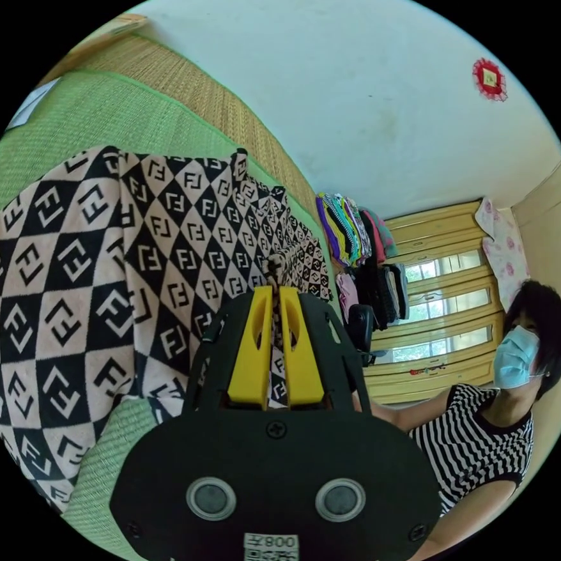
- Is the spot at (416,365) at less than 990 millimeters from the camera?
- no
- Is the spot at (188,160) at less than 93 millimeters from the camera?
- no
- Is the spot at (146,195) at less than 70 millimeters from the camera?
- no
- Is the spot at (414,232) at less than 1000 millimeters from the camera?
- no
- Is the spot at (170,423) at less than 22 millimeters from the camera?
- no
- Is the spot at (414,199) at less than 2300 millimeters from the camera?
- yes
